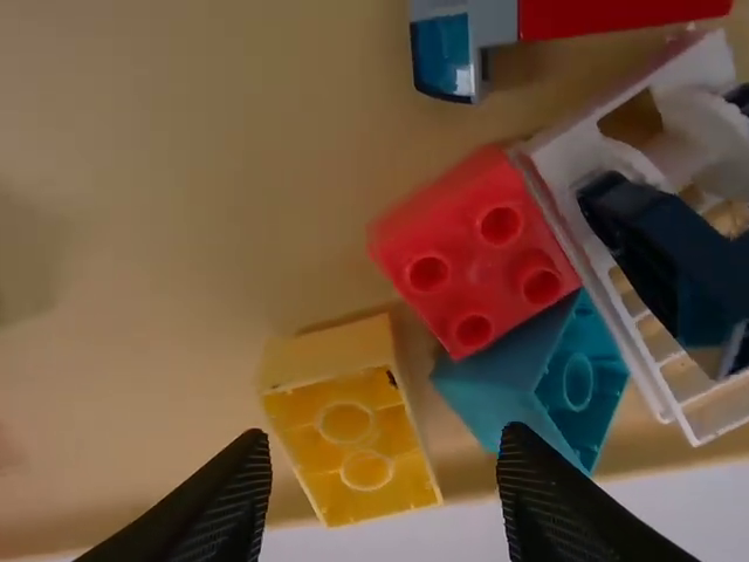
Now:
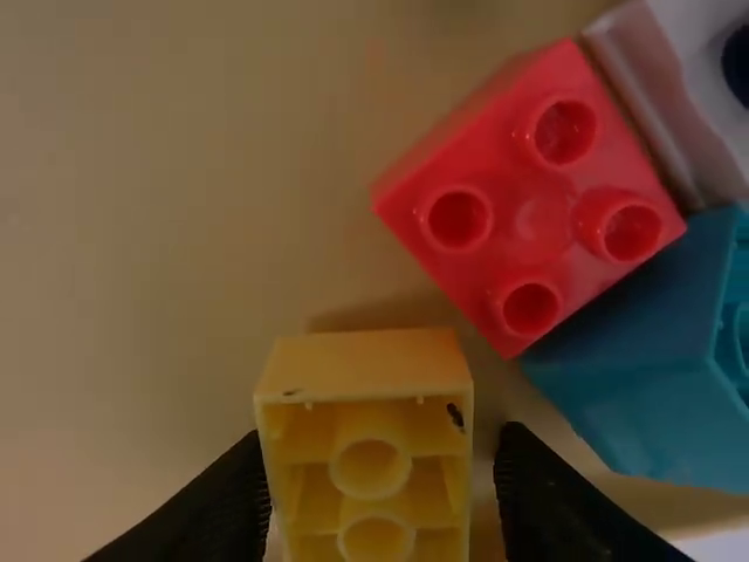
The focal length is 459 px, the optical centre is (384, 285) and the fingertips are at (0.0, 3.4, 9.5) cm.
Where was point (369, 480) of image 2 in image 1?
[350, 432]
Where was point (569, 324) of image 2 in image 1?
[496, 343]
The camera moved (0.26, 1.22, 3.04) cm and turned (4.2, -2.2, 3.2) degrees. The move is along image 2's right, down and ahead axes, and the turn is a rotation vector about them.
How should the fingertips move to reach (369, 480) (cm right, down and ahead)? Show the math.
In image 1: (350, 432)
Lens distortion: small
With the camera's turn undone = (350, 432) rotated by (-4.2, 2.2, -3.2) degrees = (376, 471)
Disparity in y = 471 - 480 = -9 px, too small to triangulate
Depth by eye ≈ 7.2 cm
Right of the camera = (x - centre x) * depth / focal length = (369 - 384) * 7.2 / 459 = -0.2 cm
Down from the camera = (y - centre y) * depth / focal length = (480 - 285) * 7.2 / 459 = 3.1 cm
From the fingertips = (right, down, depth) - fingertips = (-0.2, 3.1, 7.2) - (0.0, 3.4, 9.5) = (-0.2, -0.3, -2.3) cm
If I closed now, would that point be between the fingertips? maybe
